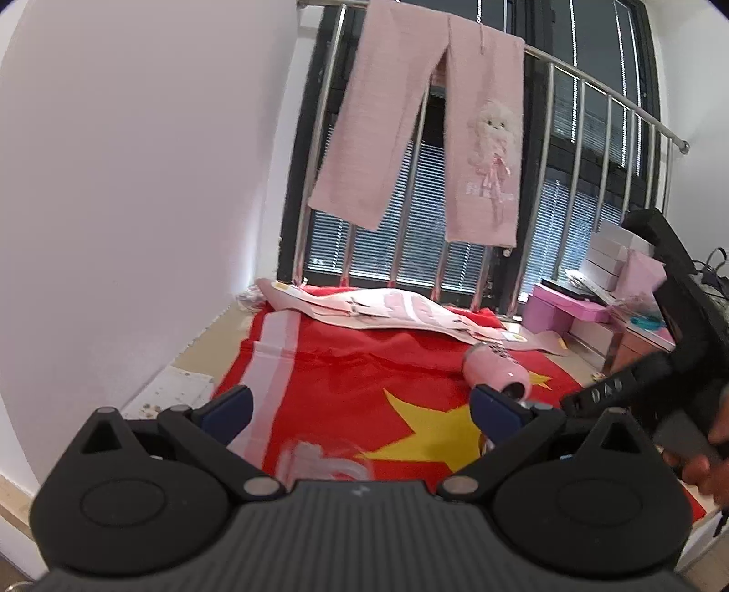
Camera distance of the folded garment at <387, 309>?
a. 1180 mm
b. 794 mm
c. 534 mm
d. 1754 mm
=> b. 794 mm
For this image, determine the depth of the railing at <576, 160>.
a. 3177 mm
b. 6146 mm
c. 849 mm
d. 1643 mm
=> c. 849 mm
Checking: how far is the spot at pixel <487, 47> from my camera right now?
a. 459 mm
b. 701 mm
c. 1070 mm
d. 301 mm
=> b. 701 mm
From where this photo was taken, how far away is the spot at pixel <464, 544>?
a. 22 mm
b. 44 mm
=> b. 44 mm
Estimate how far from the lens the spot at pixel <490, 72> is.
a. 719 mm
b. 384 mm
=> a. 719 mm
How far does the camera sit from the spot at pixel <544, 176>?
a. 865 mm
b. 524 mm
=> a. 865 mm
